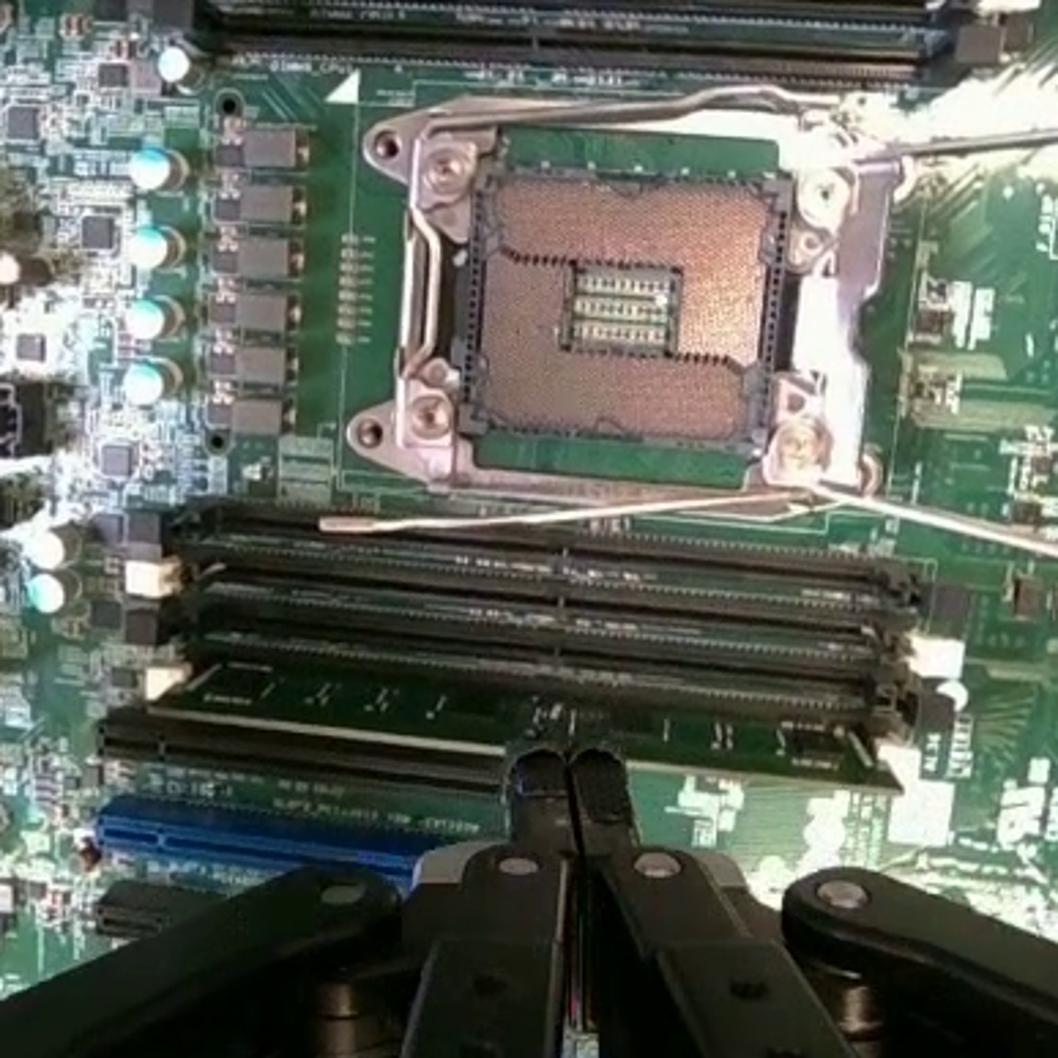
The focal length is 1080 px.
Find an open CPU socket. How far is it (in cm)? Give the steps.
Location: (611, 307)
Edge pixels: (770, 487), (802, 100)
Apparent span = sqrt((802 - 770)**2 + (487 - 100)**2) = 388 px
Actual span ~ 7.1 cm
Distance = focal length * actual span / apparent span = 1080 * 7.1 / 388 = 19.8 cm
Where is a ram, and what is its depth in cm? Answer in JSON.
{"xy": [529, 717], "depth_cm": 21.4}
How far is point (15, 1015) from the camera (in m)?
0.081
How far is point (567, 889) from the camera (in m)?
0.107
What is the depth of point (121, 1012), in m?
0.081
